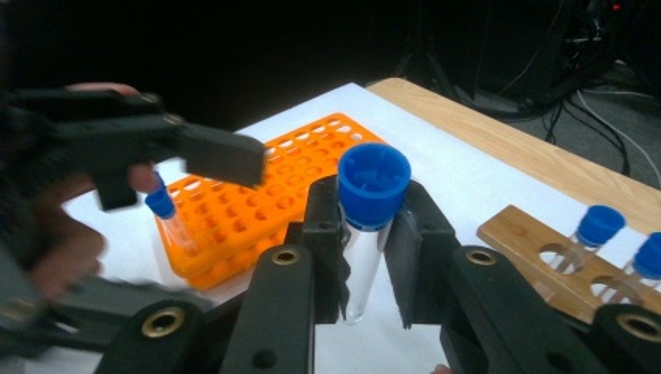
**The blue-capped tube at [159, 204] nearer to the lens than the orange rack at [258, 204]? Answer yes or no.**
Yes.

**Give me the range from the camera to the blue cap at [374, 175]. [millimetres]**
74 mm.

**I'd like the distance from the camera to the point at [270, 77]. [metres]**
1.136 m.

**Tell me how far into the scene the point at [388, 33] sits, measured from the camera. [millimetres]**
1466 mm.

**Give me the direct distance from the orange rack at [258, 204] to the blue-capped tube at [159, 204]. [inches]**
3.8 in.

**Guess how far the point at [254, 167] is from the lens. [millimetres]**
159 mm.

